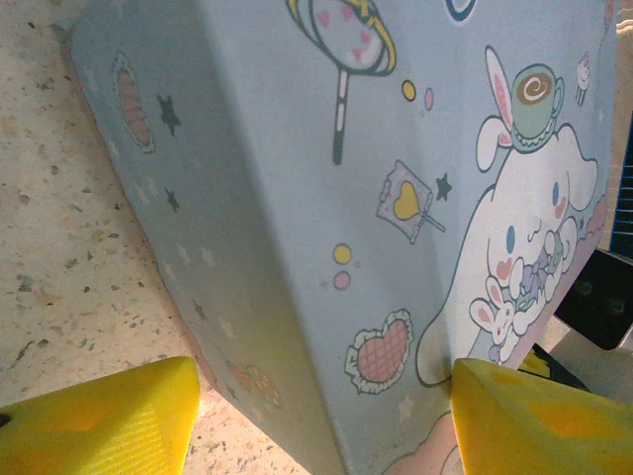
### Is the camera closer to the point at (185, 80) than to the point at (553, 199)?
yes

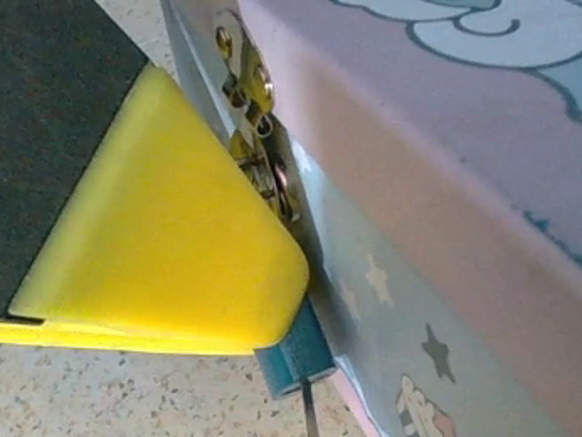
### Is the camera closer to the point at (271, 163) than to the point at (335, 173)?
no

